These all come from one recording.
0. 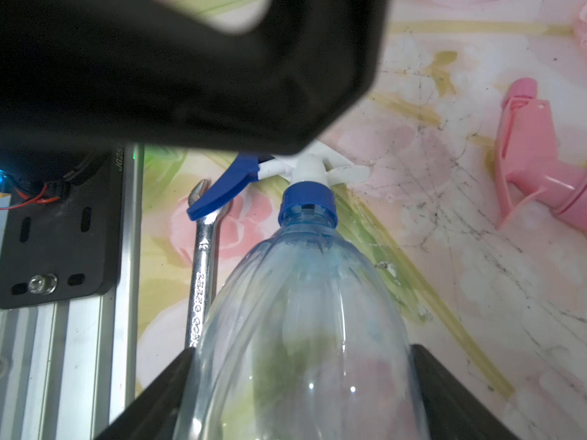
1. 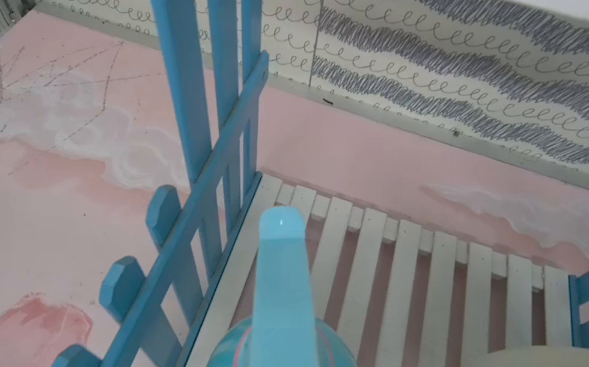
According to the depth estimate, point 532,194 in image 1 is 16.2 inches from the camera.
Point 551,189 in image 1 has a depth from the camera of 16.4 inches.
